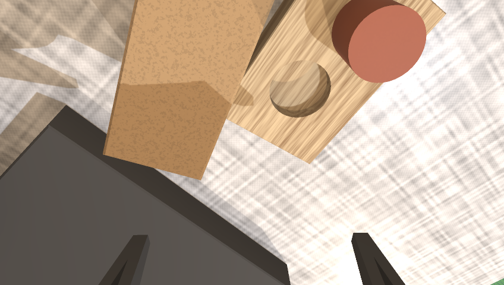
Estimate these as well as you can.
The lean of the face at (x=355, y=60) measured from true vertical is 90 deg.
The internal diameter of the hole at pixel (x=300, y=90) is 2.7 cm.
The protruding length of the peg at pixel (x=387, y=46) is 2.2 cm.
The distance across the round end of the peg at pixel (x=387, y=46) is 2.7 cm.
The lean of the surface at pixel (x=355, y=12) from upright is 0 deg.
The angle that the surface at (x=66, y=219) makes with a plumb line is 90 deg.
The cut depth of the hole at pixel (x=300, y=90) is 0.7 cm.
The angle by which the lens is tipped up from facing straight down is 33 deg.
